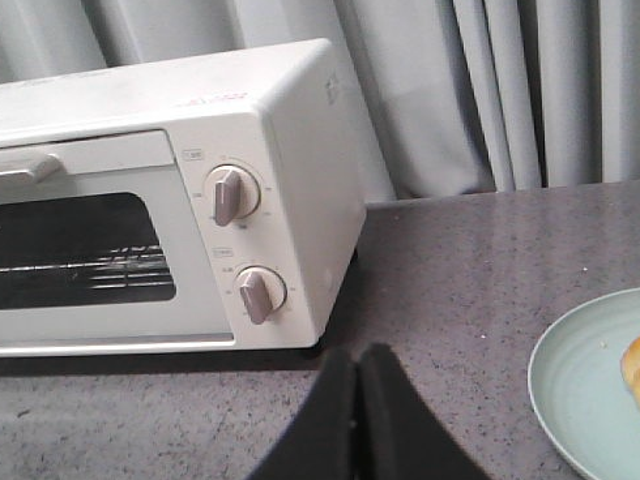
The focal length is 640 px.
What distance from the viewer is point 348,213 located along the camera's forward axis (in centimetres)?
55.1

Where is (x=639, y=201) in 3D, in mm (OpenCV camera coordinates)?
(307, -37, 599)

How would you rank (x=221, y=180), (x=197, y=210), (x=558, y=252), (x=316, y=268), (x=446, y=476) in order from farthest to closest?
(x=558, y=252), (x=316, y=268), (x=197, y=210), (x=221, y=180), (x=446, y=476)

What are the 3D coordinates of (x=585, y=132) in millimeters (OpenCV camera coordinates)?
(278, -113, 652)

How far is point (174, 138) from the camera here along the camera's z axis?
40.2 centimetres

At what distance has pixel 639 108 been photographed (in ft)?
2.049

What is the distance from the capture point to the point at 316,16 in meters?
0.661

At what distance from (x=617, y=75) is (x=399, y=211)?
0.842 ft

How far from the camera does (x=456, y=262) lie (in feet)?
1.874

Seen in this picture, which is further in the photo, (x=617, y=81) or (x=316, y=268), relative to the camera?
(x=617, y=81)

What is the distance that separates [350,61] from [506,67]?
0.167m

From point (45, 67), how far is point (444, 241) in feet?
1.597

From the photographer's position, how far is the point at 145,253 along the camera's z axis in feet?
1.522

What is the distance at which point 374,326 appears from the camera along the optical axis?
1.674 ft

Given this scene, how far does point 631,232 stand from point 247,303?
350mm

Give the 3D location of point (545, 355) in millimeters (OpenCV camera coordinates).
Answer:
(145, 74, 406)

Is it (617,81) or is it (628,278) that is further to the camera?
(617,81)

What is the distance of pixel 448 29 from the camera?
0.643 metres

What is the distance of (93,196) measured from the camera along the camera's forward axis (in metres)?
0.448

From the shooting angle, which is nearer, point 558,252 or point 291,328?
point 291,328

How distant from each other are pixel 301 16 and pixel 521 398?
43.9cm

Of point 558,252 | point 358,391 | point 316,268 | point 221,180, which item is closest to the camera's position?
point 358,391

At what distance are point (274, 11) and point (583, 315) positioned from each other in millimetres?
426
